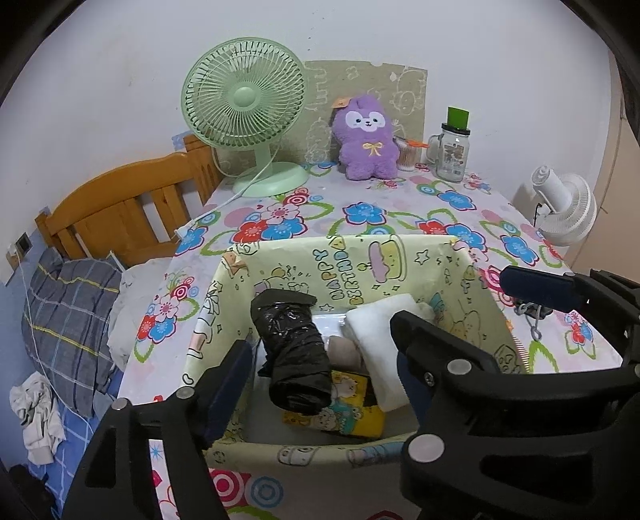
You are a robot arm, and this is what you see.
whether point (485, 205) is farther from the viewer than point (379, 485)
=> Yep.
whether point (317, 224) is farther from the viewer than point (177, 126)
=> Nope.
whether point (369, 311) is farther from the viewer than point (213, 409)
=> Yep.
What is the direct line distance between point (213, 409) and point (298, 346)? No need to be exact. Say it as you would aloud.
=> Ten centimetres.
